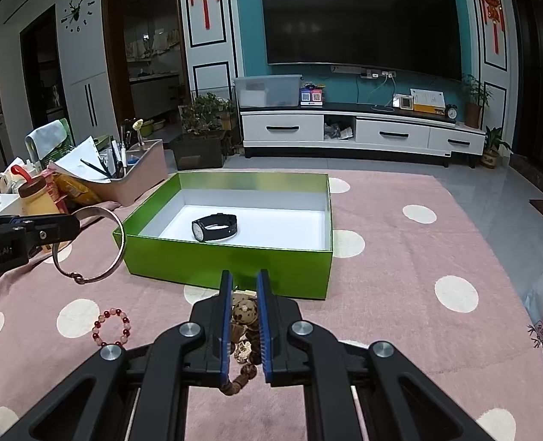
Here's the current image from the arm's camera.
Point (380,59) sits 166.1 centimetres from the camera.
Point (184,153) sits 183.0 centimetres from the camera.
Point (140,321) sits 27.1 centimetres from the camera.
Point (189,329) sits 7.3 centimetres from the camera.
